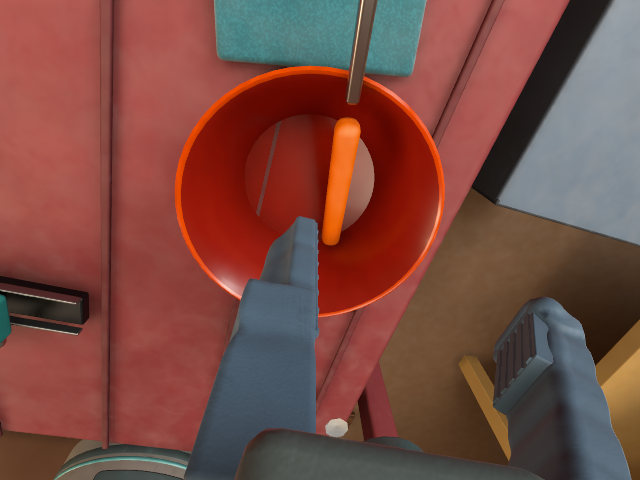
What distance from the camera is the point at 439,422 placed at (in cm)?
171.1

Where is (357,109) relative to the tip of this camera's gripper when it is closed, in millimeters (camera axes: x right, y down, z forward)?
(37, -119, 137)

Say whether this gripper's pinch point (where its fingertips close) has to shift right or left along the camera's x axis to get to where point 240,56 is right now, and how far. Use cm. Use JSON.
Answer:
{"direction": "left", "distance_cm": 6.6}

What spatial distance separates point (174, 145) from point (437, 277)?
1.14 meters

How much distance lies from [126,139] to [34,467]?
76.51 inches

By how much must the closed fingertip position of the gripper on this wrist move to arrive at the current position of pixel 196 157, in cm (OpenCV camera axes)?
(-9.4, -7.1, 11.2)

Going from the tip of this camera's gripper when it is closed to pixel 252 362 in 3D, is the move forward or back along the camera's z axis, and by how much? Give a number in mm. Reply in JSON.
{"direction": "back", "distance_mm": 83}

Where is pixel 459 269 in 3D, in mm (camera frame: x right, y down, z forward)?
(533, 113, 1260)

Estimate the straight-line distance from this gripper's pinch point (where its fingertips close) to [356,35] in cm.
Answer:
13.7

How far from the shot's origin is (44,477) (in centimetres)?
146.5

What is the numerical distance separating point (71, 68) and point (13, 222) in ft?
0.63

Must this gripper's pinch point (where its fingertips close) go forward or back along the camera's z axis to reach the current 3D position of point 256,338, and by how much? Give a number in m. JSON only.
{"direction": "back", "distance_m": 0.076}

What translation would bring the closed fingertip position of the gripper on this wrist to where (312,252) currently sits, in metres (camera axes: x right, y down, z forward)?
(0.002, -0.001, -0.034)

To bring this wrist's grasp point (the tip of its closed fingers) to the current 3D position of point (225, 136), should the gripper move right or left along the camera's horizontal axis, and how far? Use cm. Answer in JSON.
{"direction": "left", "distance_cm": 7.6}

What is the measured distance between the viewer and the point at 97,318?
437mm

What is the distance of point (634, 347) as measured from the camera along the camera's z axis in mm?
869

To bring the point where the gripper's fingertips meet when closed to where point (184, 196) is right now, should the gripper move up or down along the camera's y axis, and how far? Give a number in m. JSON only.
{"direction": "up", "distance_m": 0.041}

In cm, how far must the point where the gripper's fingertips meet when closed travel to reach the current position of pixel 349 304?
19.3

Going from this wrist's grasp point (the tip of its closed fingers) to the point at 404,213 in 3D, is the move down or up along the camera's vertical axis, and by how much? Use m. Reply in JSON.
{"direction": "up", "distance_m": 0.031}

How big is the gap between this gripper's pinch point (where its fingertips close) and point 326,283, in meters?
0.21
